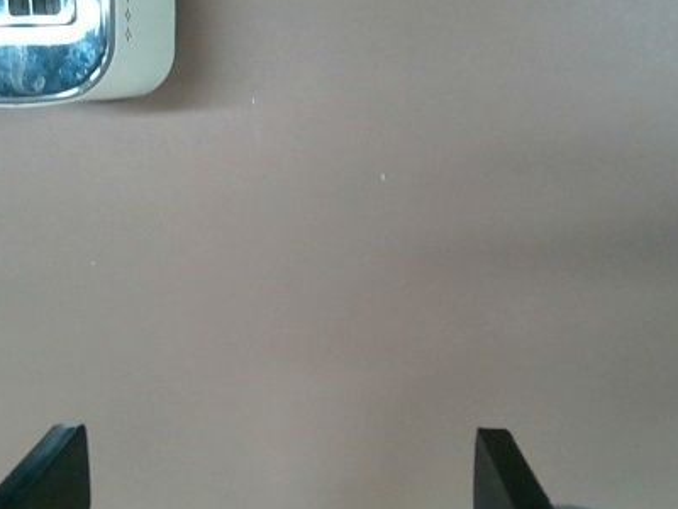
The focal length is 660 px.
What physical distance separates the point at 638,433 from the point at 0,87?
25.71 inches

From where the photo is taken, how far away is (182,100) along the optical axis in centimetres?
60.4

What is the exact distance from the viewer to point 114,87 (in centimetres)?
47.8

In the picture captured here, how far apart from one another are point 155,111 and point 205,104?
4.9 cm

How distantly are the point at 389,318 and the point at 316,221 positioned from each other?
12.0 cm

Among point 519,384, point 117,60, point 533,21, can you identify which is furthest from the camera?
point 519,384

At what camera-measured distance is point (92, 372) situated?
67.7cm

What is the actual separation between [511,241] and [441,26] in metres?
0.21

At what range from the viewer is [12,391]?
2.247 feet

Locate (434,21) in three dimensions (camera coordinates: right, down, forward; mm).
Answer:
(86, -209, 581)

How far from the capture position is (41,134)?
616 mm

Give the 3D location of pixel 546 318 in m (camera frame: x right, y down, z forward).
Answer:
(0.202, 0.061, 0.647)

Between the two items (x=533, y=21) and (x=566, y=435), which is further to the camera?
(x=566, y=435)

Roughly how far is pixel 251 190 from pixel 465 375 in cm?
28.0

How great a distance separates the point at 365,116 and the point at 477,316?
22.3 cm

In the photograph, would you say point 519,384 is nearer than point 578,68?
No

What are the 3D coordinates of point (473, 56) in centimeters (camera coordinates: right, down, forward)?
(12.2, -17.9, 58.7)

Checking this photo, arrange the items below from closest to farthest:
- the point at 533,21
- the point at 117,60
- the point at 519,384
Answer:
the point at 117,60
the point at 533,21
the point at 519,384

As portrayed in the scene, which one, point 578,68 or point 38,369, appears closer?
point 578,68

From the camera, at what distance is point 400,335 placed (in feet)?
2.15

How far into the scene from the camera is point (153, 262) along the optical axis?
645 mm

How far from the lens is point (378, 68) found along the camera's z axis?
59.2 centimetres

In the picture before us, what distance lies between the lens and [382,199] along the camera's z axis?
2.041 feet
